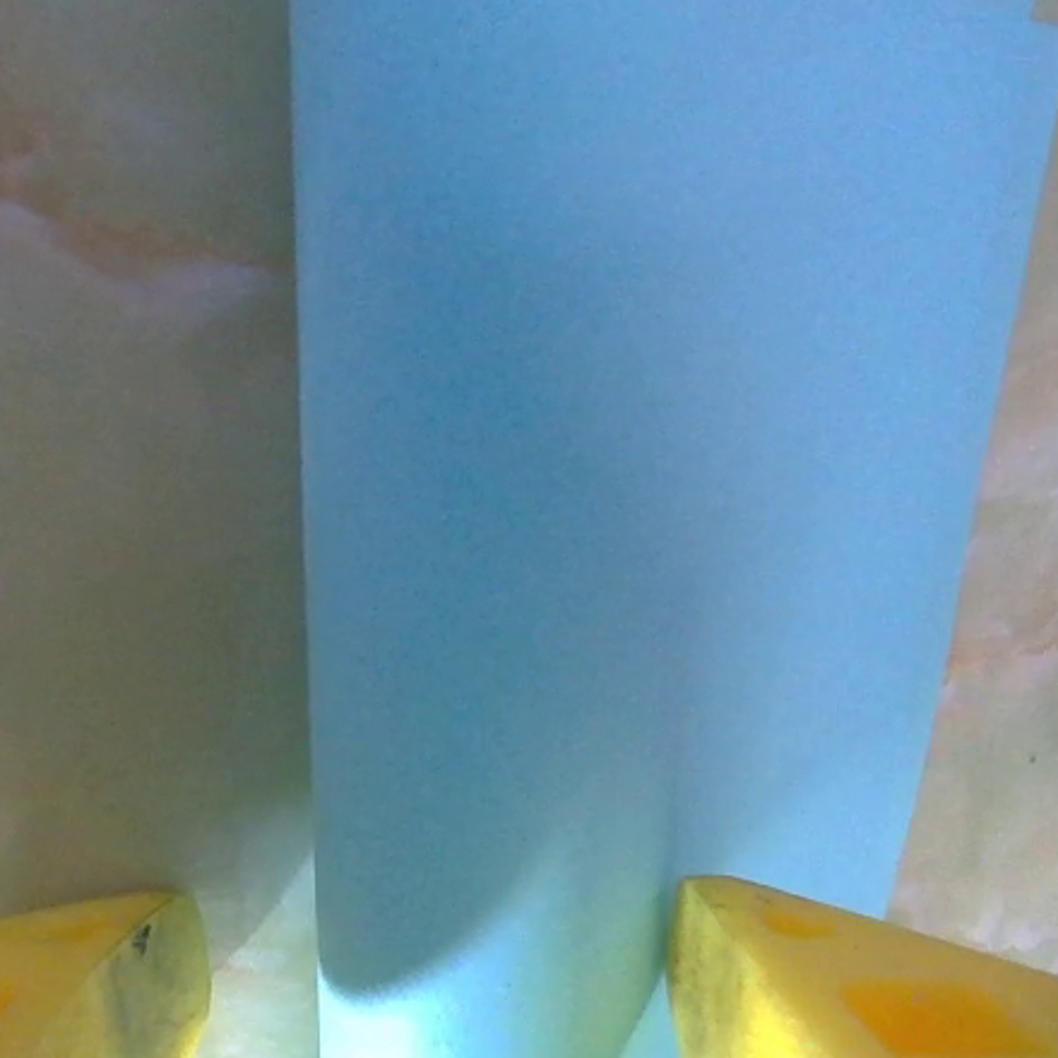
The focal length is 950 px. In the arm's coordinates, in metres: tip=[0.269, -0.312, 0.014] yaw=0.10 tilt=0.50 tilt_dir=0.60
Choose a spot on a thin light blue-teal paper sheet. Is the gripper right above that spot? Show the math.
Thin light blue-teal paper sheet: at (660, 265)
Going straight down, the gripper lands at: (422, 862)
Offset right in the image ~ 0.020 m
Offset up in the image ~ 0.058 m
Image right, in the arm's axes = (cos(yaw), sin(yaw)) = (cos(0.10), sin(0.10)) = (0.995, 0.100)
Image up, in the arm's axes = (-sin(yaw), cos(yaw)) = (-0.100, 0.995)
Move = offset right * image right + offset up * image up = 0.020 * (0.995, 0.100) + 0.058 * (-0.100, 0.995) = (0.014, 0.060) m
Goal = tip + move = (0.269, -0.312) + (0.014, 0.060) = (0.283, -0.252) m
Length of the move = sqrt(0.014**2 + 0.060**2) = 0.062 m
Lined up (within 0.02 m)? 0.062 >= 0.02, so no
